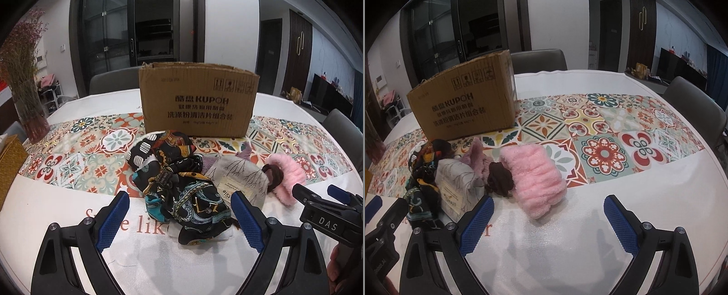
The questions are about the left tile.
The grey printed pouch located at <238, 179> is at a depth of 17.3 cm.
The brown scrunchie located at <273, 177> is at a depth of 17.6 cm.
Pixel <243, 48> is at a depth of 102.8 cm.
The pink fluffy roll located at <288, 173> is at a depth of 17.3 cm.
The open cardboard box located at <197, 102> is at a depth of 25.0 cm.
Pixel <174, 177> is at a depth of 17.3 cm.
